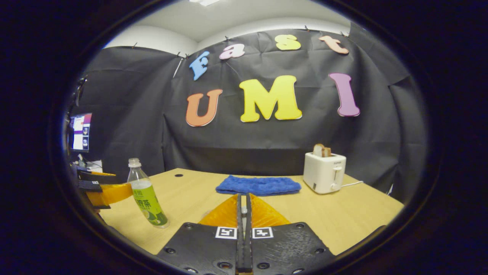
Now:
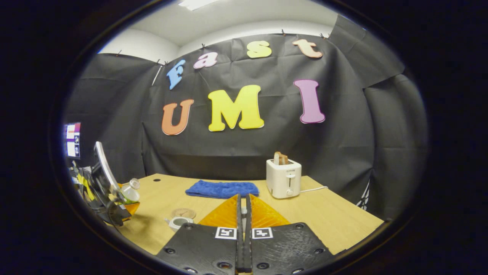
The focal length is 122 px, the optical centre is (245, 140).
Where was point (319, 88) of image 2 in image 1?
[352, 82]
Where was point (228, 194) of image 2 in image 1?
[267, 190]
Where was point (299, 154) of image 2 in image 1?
[337, 148]
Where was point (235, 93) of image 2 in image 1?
[269, 83]
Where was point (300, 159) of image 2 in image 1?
[339, 153]
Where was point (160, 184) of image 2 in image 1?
[183, 180]
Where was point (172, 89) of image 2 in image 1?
[197, 80]
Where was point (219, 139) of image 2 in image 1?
[253, 130]
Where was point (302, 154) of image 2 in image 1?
[340, 147]
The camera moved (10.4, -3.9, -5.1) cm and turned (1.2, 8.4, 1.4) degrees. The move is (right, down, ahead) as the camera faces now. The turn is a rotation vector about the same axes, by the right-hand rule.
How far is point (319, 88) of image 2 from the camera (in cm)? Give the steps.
Match in image 1: (352, 82)
Lens distortion: too large to triangulate
Depth ≈ 57.0 cm
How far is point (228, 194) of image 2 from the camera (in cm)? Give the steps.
Match in image 1: (267, 190)
Lens distortion: too large to triangulate
Depth ≈ 49.8 cm
